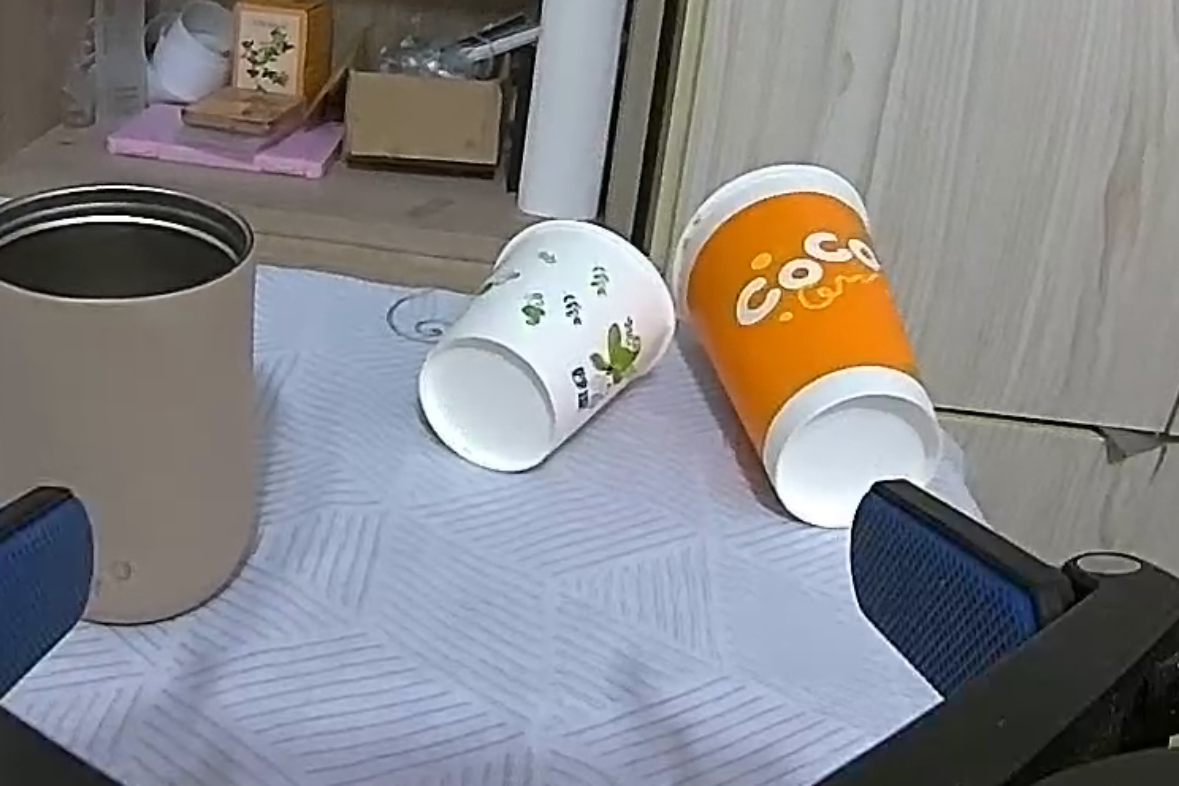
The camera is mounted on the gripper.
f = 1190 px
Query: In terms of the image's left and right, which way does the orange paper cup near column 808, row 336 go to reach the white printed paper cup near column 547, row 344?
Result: left
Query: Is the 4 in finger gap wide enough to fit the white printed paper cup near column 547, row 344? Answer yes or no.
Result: Yes.
